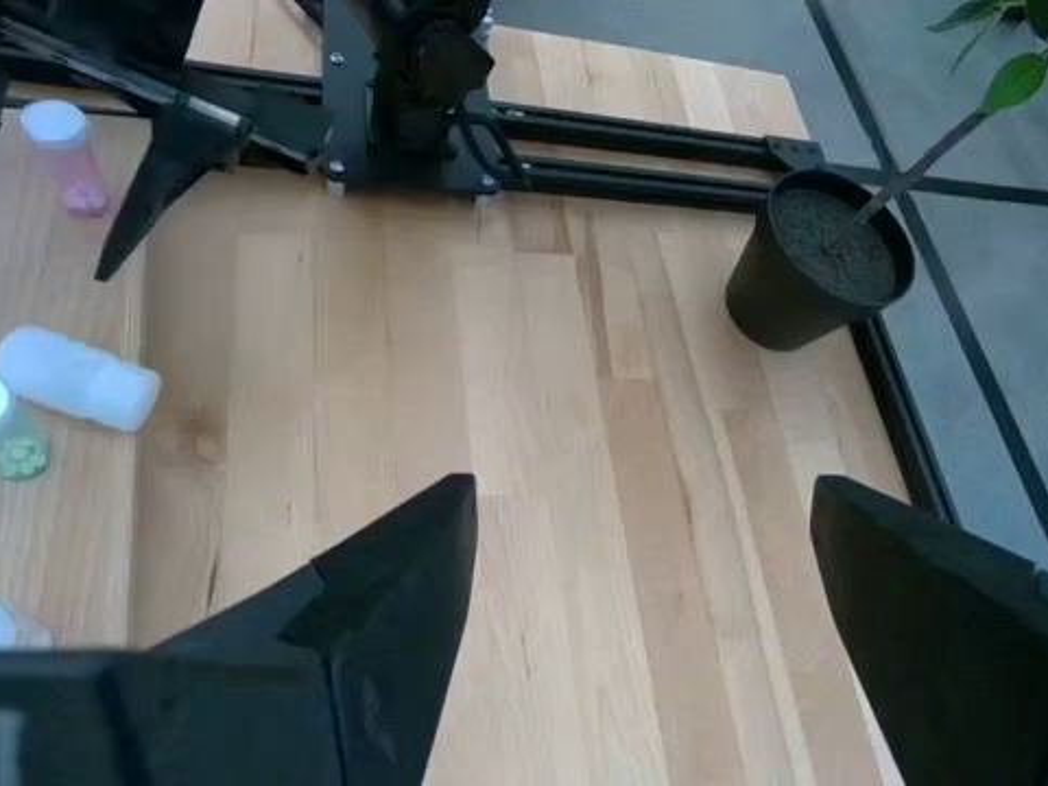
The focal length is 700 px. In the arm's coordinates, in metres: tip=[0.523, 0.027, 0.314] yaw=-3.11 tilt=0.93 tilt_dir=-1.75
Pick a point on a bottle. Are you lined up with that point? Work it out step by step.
Bottle: pixel (57, 372)
Where the gripper would land, going straight down: (435, 719)
Gap right in the picture ≈ -0.200 m
Gap up in the picture ≈ 0.133 m
Picture right, in the arm's axes = (cos(yaw), sin(yaw)) = (cos(-3.11), sin(-3.11)) = (-1.000, -0.032)
Picture up, in the arm's axes = (-sin(yaw), cos(yaw)) = (0.032, -1.000)
Move = gap right * picture right + gap up * picture up = -0.200 * (-1.000, -0.032) + 0.133 * (0.032, -1.000) = (0.204, -0.127) m
New position = tip + move = (0.523, 0.027) + (0.204, -0.127) = (0.727, -0.100) m
Distance to move = sqrt(0.204^2 + (-0.127)^2) = 0.240 m
Lined up (within 0.02 m)? 0.240 >= 0.02, so no
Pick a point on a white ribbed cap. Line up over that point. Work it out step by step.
White ribbed cap: pixel (53, 118)
Where the gripper would land, going straight down: (435, 719)
Gap right in the picture ≈ -0.231 m
Gap up in the picture ≈ 0.252 m
Picture right, in the arm's axes = (cos(yaw), sin(yaw)) = (cos(-3.11), sin(-3.11)) = (-1.000, -0.032)
Picture up, in the arm's axes = (-sin(yaw), cos(yaw)) = (0.032, -1.000)
Move = gap right * picture right + gap up * picture up = -0.231 * (-1.000, -0.032) + 0.252 * (0.032, -1.000) = (0.239, -0.245) m
New position = tip + move = (0.523, 0.027) + (0.239, -0.245) = (0.762, -0.218) m
Distance to move = sqrt(0.239^2 + (-0.245)^2) = 0.342 m
Lined up before the move (within 0.02 m)? 0.342 >= 0.02, so no
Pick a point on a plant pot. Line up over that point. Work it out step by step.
Plant pot: pixel (789, 302)
Where the gripper would land, going straight down: (435, 719)
Gap right in the picture ≈ 0.218 m
Gap up in the picture ≈ 0.278 m
Picture right, in the arm's axes = (cos(yaw), sin(yaw)) = (cos(-3.11), sin(-3.11)) = (-1.000, -0.032)
Picture up, in the arm's axes = (-sin(yaw), cos(yaw)) = (0.032, -1.000)
Move = gap right * picture right + gap up * picture up = 0.218 * (-1.000, -0.032) + 0.278 * (0.032, -1.000) = (-0.209, -0.285) m
New position = tip + move = (0.523, 0.027) + (-0.209, -0.285) = (0.314, -0.258) m
Distance to move = sqrt((-0.209)^2 + (-0.285)^2) = 0.353 m
Lined up before the move (within 0.02 m)? 0.353 >= 0.02, so no
